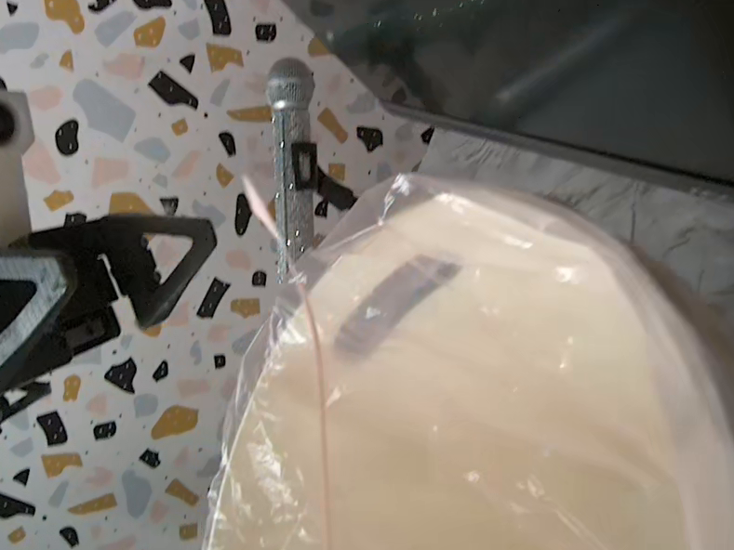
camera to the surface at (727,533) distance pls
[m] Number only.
0.128

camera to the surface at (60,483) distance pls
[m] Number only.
0.763

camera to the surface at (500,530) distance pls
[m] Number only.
0.357

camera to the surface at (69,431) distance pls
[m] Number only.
0.754

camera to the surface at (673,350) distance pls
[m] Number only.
0.149

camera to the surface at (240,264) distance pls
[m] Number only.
0.807

